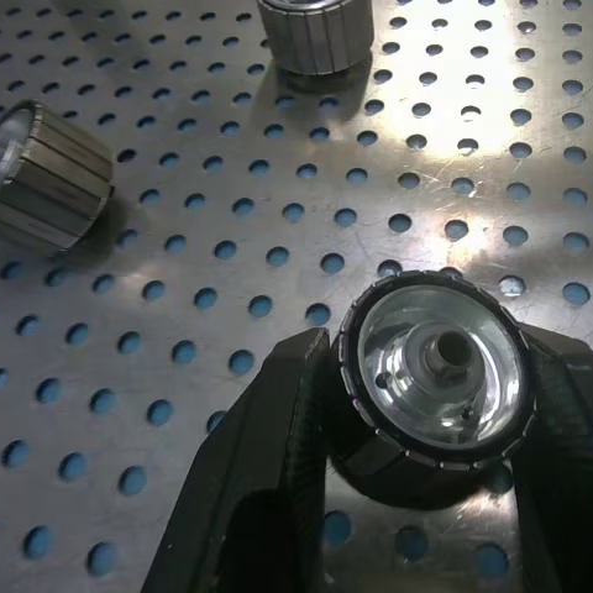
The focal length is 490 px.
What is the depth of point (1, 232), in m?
0.121
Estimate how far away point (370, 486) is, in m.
0.093
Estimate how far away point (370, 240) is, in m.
0.130
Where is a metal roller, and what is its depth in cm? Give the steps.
Location: (38, 172)
Edges: (1, 238), (72, 125)
Size in the image = sqrt((72 - 1)^2 + (238 - 125)^2) = 133 px
Real size: about 3.4 cm
Depth = focal length * real size / size in the image = 490 * 3.4 / 133 = 12.5 cm
